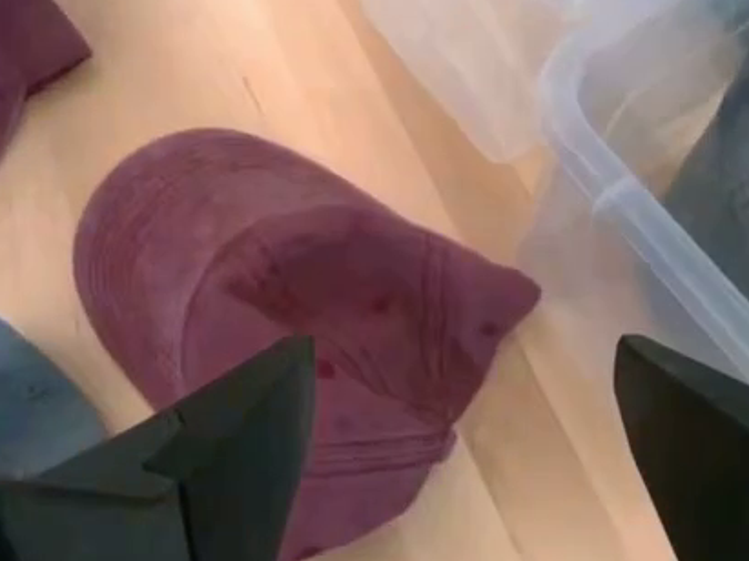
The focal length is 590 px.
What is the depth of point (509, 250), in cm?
33.0
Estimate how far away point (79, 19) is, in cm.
36.5
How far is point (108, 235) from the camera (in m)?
0.275
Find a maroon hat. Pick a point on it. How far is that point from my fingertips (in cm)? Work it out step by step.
Where the fingertips would meet: at (477, 373), depth: about 10.9 cm
Maroon hat: at (241, 252), depth: about 25.5 cm
Forward = object depth - fingertip depth = 25.5 - 10.9 = 14.6 cm
Right of the fingertips: about -8.8 cm
Down from the fingertips: about -2.7 cm
Total distance = sqrt(forward^2 + right^2 + down^2) = sqrt(14.6^2 + (-8.8)^2 + (-2.7)^2) = 17.3 cm
